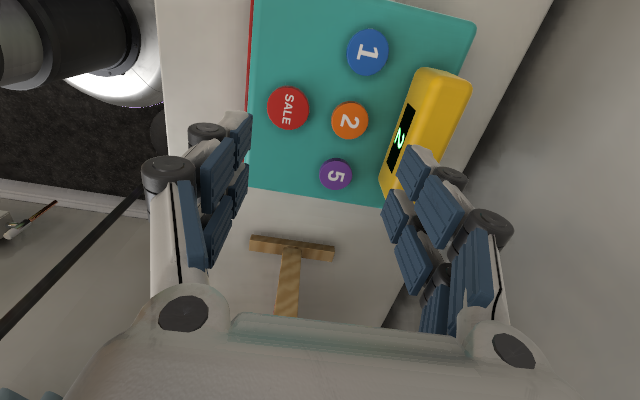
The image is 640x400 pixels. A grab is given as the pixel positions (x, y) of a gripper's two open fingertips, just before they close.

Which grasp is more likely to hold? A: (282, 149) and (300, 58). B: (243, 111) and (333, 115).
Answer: A

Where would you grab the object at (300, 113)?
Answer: [[256, 95], [319, 117]]

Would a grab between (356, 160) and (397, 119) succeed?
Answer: No

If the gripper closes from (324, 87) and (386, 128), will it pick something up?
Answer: No

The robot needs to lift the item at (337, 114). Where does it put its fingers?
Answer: [[336, 148], [363, 85]]

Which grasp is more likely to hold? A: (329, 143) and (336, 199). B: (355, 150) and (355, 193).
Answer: A

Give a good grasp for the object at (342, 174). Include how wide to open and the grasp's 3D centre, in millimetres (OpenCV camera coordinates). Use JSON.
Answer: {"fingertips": [[309, 175], [360, 169]], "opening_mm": 56, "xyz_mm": [16, -30, 312]}

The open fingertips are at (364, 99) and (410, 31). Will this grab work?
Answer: No

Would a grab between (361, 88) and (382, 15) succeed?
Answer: Yes

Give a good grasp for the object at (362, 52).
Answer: [[346, 81], [389, 20]]

